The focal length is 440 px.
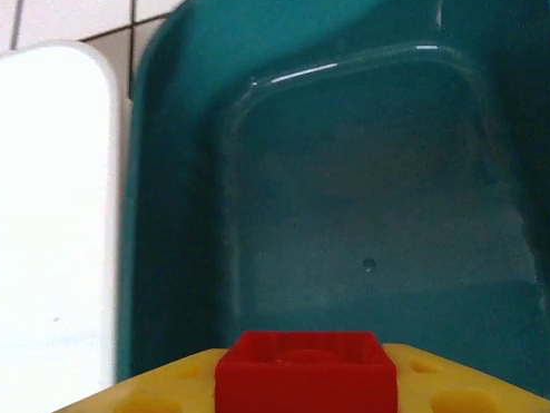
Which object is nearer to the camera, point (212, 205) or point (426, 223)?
point (426, 223)

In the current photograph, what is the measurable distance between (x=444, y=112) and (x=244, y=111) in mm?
102

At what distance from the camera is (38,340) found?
0.236 m

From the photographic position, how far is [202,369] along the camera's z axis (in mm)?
79

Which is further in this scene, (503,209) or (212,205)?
(212,205)

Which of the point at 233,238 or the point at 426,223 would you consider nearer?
the point at 426,223

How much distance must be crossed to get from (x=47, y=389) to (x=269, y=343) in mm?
196

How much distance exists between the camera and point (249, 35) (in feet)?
0.688

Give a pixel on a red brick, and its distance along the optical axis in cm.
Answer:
(305, 395), 6.3 cm

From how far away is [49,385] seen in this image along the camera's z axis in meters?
0.225

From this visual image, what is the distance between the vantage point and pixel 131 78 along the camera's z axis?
0.281 m

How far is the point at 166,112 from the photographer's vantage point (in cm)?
19.6

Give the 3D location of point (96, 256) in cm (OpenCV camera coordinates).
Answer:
(-9.7, 2.7, 24.2)

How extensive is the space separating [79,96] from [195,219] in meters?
0.100

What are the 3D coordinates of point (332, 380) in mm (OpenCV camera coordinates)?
(8, 25, 62)

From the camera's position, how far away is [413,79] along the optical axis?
0.709 feet

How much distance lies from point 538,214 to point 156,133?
0.528 feet

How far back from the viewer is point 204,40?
20.4 centimetres
